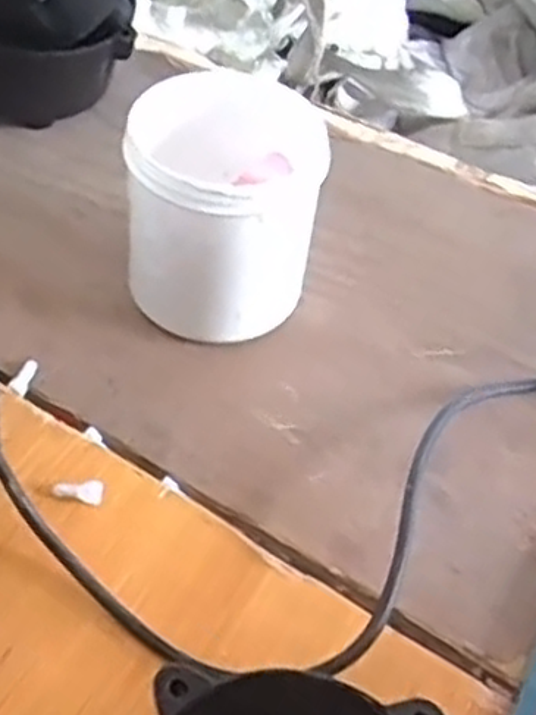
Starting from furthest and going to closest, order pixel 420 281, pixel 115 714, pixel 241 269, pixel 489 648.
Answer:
pixel 420 281, pixel 241 269, pixel 489 648, pixel 115 714

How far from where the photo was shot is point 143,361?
1.535 feet

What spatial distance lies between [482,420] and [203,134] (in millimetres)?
194

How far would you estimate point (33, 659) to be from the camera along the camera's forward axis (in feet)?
1.209

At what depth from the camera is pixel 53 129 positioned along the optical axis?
0.590 metres

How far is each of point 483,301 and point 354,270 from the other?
72 millimetres

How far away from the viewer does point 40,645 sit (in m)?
0.372

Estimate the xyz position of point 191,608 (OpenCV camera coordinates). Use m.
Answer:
(-0.031, 0.097, 0.391)

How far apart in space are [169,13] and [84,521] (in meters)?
0.553

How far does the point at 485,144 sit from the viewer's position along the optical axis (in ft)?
4.648

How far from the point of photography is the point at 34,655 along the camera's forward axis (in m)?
0.370

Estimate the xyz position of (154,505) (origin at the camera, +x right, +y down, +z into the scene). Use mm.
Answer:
(-49, 62, 417)

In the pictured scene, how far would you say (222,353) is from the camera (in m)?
0.478

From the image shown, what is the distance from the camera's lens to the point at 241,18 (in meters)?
0.953

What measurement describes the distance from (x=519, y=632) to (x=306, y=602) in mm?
86

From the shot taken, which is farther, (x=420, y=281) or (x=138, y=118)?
(x=420, y=281)

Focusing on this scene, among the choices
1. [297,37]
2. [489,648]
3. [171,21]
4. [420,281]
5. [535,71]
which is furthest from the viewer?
[535,71]

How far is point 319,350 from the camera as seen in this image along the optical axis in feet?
1.613

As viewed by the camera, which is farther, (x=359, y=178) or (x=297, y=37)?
(x=297, y=37)

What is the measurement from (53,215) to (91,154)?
65mm

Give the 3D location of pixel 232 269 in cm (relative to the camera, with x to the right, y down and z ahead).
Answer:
(-1.7, -4.2, 44.7)

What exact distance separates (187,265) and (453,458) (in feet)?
0.506

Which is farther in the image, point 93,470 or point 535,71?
point 535,71
